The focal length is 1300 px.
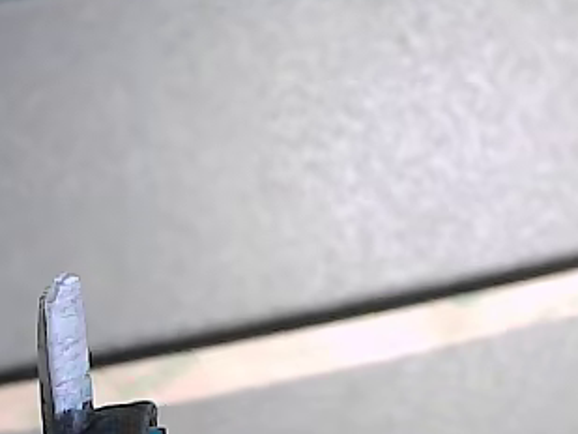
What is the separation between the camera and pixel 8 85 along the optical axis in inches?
10.19

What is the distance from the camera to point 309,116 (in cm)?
27.6

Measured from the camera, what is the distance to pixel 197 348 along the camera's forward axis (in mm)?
286

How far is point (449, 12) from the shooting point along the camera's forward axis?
27.5cm

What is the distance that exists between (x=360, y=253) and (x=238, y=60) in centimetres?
5.2

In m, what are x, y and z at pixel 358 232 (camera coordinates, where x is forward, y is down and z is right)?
(0.286, 0.004, 0.015)

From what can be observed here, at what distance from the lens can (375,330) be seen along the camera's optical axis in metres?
0.291

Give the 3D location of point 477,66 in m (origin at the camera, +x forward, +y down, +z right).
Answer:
(0.280, -0.033, 0.041)

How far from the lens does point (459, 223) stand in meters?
0.290

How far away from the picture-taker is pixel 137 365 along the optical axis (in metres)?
0.284

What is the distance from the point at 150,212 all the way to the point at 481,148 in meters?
0.075

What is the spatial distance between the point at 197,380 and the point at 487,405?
0.071 m

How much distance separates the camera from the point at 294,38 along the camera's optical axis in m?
0.269

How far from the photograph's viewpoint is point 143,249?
277 millimetres

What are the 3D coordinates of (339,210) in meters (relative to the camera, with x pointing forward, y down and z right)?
(0.283, -0.001, 0.011)

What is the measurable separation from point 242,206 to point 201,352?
0.034 m

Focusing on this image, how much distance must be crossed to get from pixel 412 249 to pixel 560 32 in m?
0.059

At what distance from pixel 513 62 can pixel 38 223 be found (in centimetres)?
10.9
